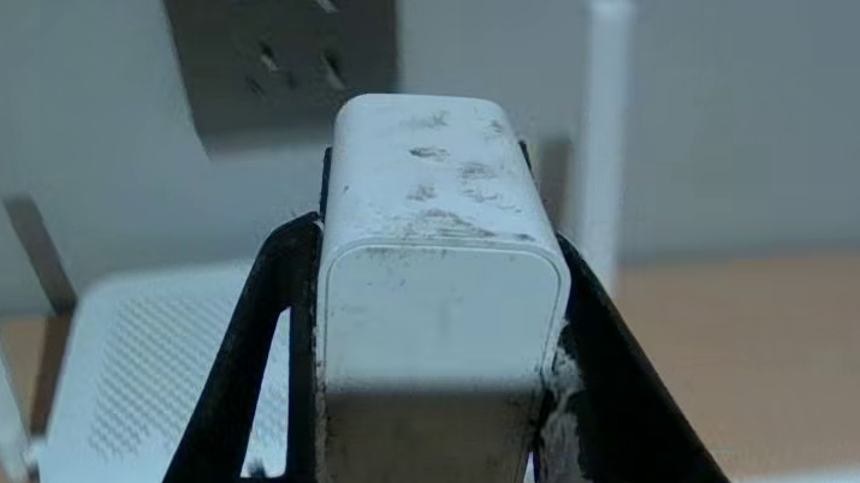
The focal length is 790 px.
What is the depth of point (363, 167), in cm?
10.8
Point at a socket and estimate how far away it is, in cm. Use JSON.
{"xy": [277, 29], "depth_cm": 28.1}
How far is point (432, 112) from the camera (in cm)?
12.3
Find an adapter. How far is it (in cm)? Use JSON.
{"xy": [438, 317], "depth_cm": 9.7}
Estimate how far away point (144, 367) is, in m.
0.331
